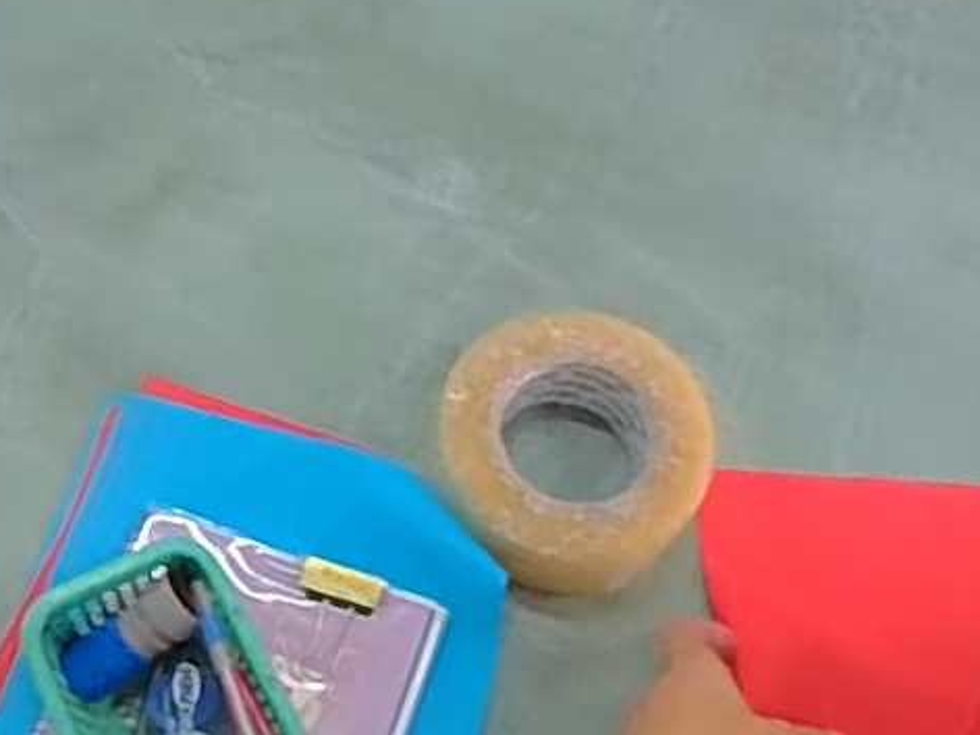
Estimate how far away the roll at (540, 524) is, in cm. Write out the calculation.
Endpoints: (576, 311), (576, 599)
Actual span: about 14.1 cm
Span in pixels = 599 - 311 = 288 px
Focal length: about 1230 px
Depth = focal length * actual span / span in pixels = 1230 * 14.1 / 288 = 60.2 cm
